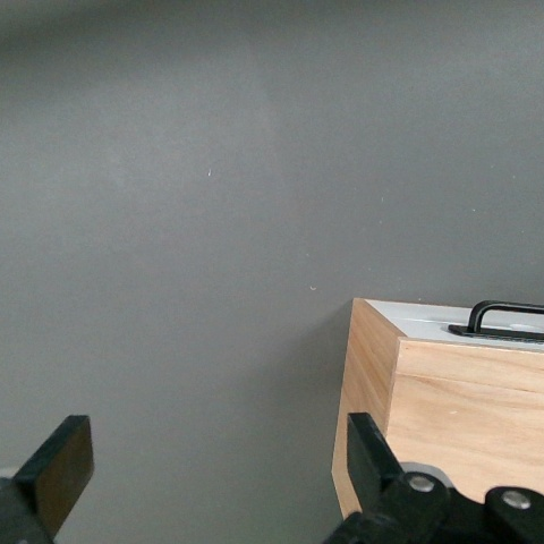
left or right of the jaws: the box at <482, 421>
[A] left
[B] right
B
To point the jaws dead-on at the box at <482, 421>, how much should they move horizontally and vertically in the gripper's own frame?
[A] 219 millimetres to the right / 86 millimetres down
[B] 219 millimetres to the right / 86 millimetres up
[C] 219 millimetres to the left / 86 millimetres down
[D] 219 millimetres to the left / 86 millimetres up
A
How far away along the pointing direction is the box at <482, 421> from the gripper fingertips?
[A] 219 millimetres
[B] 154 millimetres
A
